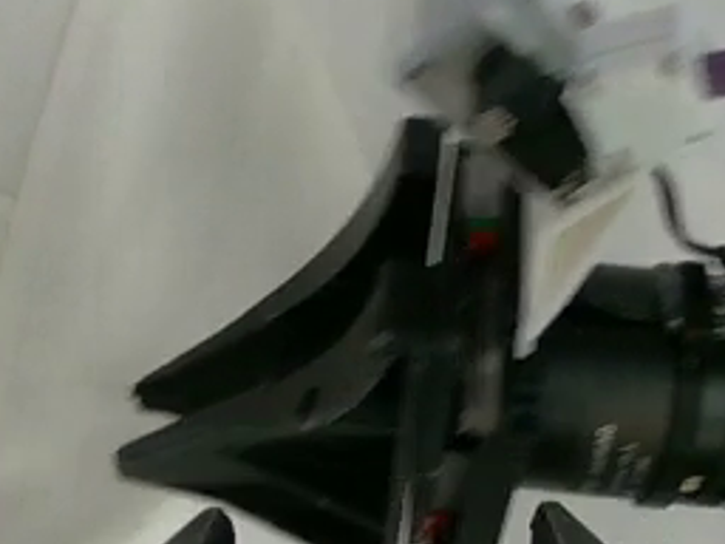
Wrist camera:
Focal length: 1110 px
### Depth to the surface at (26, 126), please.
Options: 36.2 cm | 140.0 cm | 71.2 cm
36.2 cm

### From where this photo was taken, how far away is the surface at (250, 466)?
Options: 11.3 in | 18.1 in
11.3 in

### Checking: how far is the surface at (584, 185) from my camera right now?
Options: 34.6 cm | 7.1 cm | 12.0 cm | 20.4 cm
20.4 cm

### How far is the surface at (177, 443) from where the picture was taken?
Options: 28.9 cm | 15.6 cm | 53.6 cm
28.9 cm

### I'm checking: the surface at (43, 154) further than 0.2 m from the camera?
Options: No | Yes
Yes

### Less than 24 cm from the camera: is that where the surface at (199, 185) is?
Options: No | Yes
No

